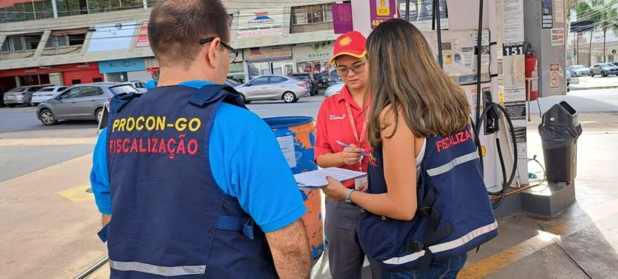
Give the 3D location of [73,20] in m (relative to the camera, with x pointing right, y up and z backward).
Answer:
(-18.76, 9.49, -35.28)

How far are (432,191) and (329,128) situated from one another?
3.57ft

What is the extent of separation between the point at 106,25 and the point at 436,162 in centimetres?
3784

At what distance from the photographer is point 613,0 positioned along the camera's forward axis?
1769 inches

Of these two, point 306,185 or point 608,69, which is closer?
point 306,185

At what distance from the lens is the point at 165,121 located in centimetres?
129

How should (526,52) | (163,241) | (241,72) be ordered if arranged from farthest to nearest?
(241,72) > (526,52) > (163,241)

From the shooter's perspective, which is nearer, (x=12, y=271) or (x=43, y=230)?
(x=12, y=271)

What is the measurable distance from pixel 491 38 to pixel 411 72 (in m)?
2.83

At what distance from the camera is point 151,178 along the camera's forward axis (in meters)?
1.31

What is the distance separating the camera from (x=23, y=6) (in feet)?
122

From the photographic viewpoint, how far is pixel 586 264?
3311 millimetres

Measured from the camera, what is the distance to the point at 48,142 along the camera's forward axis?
11.6 metres

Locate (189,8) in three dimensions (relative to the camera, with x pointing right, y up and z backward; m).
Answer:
(-0.37, 0.40, -1.37)

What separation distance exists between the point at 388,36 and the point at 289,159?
5.74 feet

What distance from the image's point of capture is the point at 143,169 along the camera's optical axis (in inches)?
52.1

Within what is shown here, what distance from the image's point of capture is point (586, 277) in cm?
312

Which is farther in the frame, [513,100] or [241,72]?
[241,72]

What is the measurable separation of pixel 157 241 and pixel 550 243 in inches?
137

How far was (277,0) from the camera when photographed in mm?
32125

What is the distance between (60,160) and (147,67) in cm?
2480

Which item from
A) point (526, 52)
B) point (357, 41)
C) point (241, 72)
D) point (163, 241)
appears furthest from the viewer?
point (241, 72)

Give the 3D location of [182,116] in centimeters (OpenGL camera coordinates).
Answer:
(-37, 7, -129)
